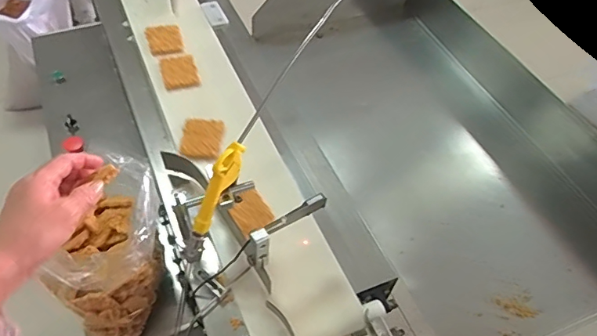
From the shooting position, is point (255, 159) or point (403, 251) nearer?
point (403, 251)

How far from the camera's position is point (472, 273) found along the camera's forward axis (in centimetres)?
72.4

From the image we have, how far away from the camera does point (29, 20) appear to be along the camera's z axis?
1.649 metres

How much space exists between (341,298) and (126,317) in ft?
1.040

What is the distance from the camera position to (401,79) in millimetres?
1179

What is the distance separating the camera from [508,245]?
0.760 meters

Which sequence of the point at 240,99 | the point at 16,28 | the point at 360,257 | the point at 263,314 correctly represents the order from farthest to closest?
1. the point at 16,28
2. the point at 240,99
3. the point at 360,257
4. the point at 263,314

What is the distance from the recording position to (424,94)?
1168mm

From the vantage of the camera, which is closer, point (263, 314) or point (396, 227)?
point (263, 314)

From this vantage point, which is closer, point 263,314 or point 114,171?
point 114,171

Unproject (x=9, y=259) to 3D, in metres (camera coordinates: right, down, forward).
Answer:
(-0.237, 0.075, 0.367)

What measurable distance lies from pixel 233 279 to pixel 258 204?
139mm

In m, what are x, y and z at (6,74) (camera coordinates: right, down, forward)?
(-1.192, -0.375, 1.900)

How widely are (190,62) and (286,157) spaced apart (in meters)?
0.308

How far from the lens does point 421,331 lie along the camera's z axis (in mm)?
649

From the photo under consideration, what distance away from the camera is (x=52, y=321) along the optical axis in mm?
1302

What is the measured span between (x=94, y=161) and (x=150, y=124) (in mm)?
427

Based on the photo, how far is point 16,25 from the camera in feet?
5.296

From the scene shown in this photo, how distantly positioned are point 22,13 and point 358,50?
4.075 ft

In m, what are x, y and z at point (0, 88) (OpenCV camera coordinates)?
(-1.231, -0.322, 1.914)

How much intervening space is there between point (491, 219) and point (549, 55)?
2018 millimetres

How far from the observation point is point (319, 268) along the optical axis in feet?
2.240

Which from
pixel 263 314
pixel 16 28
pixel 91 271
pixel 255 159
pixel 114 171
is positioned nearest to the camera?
pixel 114 171
